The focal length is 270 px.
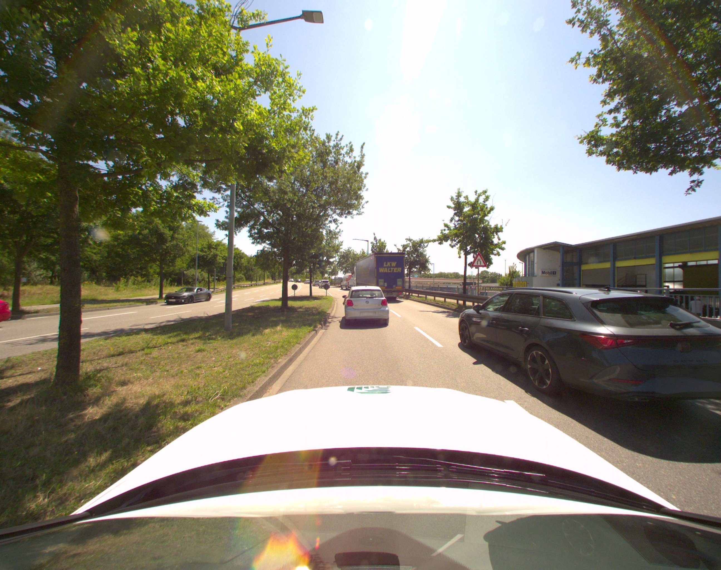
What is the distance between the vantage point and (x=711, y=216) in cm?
1545

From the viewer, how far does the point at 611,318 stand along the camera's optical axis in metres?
3.01

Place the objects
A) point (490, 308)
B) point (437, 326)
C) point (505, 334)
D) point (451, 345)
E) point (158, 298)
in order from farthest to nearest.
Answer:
point (158, 298) > point (437, 326) > point (451, 345) > point (490, 308) > point (505, 334)

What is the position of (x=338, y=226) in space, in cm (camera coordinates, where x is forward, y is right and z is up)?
(1801, -180, 373)

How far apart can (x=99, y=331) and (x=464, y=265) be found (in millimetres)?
16575

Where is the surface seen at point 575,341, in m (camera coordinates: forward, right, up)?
(3.22, 2.51, -0.68)

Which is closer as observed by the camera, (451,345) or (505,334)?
(505,334)

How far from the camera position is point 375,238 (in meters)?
40.0

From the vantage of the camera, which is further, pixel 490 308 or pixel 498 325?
pixel 490 308

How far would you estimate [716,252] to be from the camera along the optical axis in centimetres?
1568

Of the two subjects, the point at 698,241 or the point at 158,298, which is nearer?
the point at 698,241

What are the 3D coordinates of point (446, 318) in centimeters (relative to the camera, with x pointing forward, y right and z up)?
(1165, 349, -149)

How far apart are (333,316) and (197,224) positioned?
7.66 m

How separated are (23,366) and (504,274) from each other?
50.4m

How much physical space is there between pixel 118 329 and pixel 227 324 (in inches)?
182

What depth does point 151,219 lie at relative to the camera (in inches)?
214

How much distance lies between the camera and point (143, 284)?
35759 millimetres

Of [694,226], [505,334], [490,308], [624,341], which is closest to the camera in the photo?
[624,341]

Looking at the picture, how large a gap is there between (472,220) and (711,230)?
1465 centimetres

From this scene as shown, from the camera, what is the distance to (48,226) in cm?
1427

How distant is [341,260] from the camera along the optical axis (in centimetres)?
6246

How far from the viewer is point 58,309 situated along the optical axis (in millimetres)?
16406

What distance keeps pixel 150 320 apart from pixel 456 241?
15.9 m
